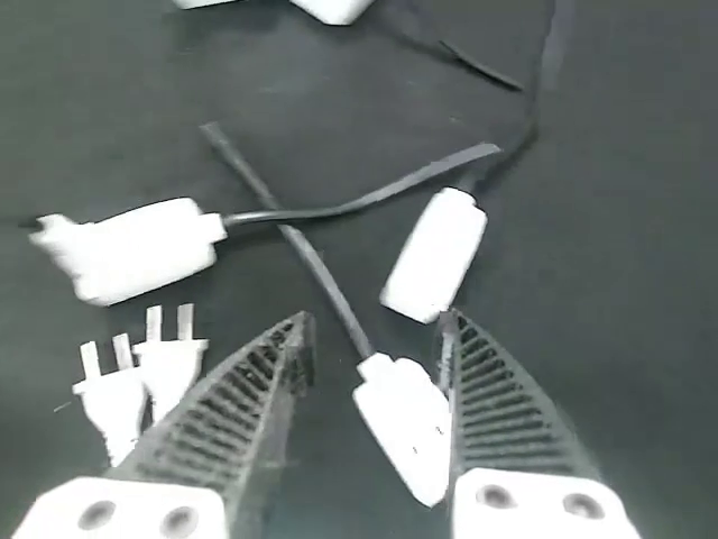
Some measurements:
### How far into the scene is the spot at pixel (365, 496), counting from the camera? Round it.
20 cm, roughly.

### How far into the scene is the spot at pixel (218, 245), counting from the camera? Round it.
22 cm, roughly.

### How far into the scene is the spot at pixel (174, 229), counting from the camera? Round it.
21 cm, roughly.

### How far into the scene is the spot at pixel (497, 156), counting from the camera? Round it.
24 cm, roughly.

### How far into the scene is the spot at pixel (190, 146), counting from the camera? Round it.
23 cm, roughly.

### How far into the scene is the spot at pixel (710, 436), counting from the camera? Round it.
22 cm, roughly.

